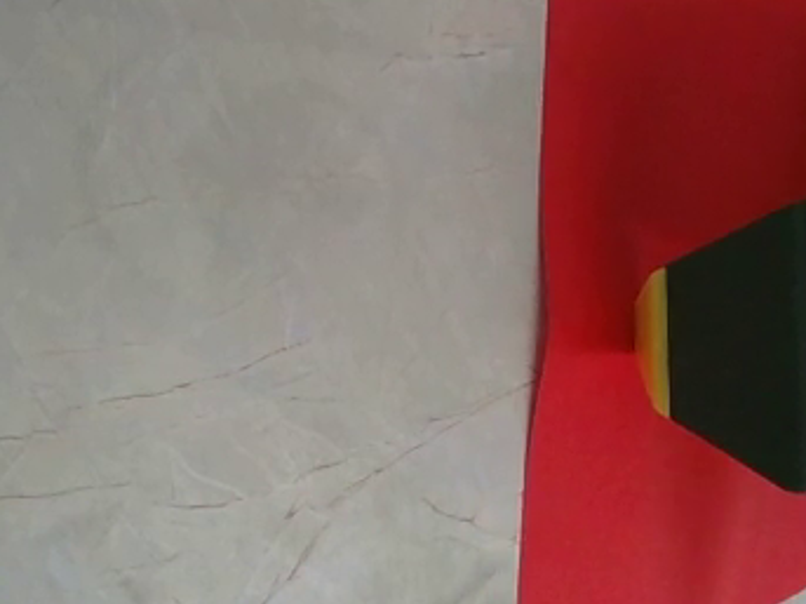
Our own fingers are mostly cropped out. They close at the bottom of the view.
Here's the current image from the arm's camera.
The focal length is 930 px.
The estimated depth of the red paper located at (696, 97) from the camera is 27 centimetres.
With the gripper as reference, the red paper located at (696, 97) sits to the right.
